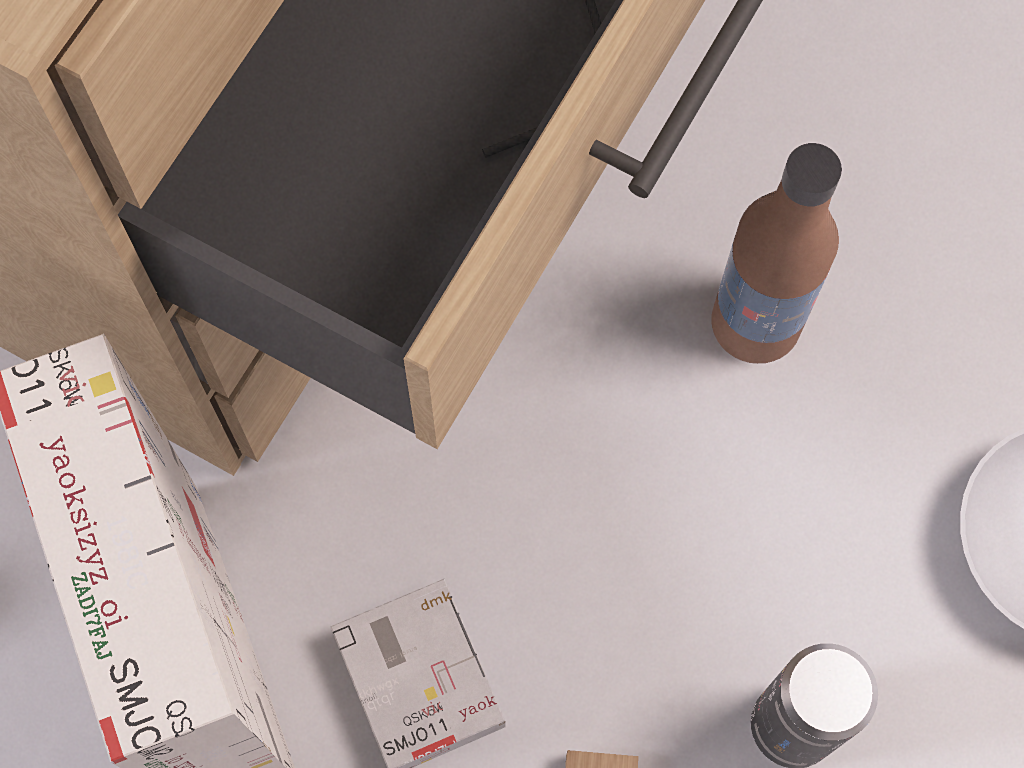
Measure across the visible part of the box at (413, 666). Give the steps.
Actual span: about 9.7 cm
Edge pixels: (387, 603), (449, 751)
Span in the image = sqrt((449 - 387)^2 + (751 - 603)^2) = 160 px
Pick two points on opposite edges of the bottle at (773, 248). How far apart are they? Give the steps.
Actual span: about 5.8 cm
Edge pixels: (736, 232), (828, 272)
Span in the image = sqrt((828 - 736)^2 + (272 - 232)^2) = 100 px
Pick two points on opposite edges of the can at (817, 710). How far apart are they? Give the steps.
Actual span: about 5.0 cm
Edge pixels: (780, 673), (847, 740)
Span in the image = sqrt((847 - 780)^2 + (740 - 673)^2) = 95 px
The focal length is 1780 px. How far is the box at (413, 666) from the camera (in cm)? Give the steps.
Depth = focal length * actual span / span in the image = 1780 * 9.7 / 160 = 107.9 cm
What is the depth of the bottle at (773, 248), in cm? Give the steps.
Depth = focal length * actual span / span in the image = 1780 * 5.8 / 100 = 103.2 cm
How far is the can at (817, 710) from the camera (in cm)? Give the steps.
Depth = focal length * actual span / span in the image = 1780 * 5.0 / 95 = 93.7 cm
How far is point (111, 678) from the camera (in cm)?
82.0
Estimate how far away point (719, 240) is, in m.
1.20
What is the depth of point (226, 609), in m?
1.01
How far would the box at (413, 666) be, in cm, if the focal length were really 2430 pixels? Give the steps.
Depth = focal length * actual span / span in the image = 2430 * 9.7 / 160 = 147.3 cm
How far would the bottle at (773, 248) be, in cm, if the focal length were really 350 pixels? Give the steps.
Depth = focal length * actual span / span in the image = 350 * 5.8 / 100 = 20.3 cm
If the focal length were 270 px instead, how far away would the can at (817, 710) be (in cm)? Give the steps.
Depth = focal length * actual span / span in the image = 270 * 5.0 / 95 = 14.2 cm
